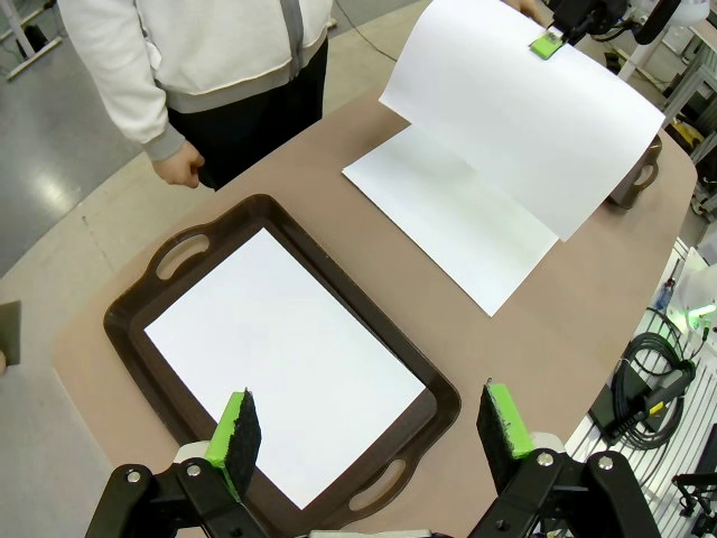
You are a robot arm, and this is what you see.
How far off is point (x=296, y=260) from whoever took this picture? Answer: 52.3 cm
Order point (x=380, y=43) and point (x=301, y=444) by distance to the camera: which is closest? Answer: Point (x=301, y=444)
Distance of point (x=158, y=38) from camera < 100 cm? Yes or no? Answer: Yes
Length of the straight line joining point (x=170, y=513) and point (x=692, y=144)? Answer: 265.1 cm
